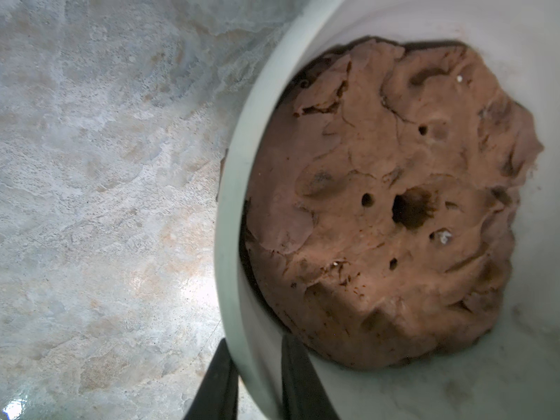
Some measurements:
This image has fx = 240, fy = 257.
distant one of the brown soil mound at pixel [383, 204], the spot at [243, 27]	The spot at [243, 27]
distance camera to the spot at [387, 146]	118 mm
depth at the spot at [63, 195]	205 mm
larger camera distance the spot at [213, 380] or the spot at [403, 156]	The spot at [403, 156]
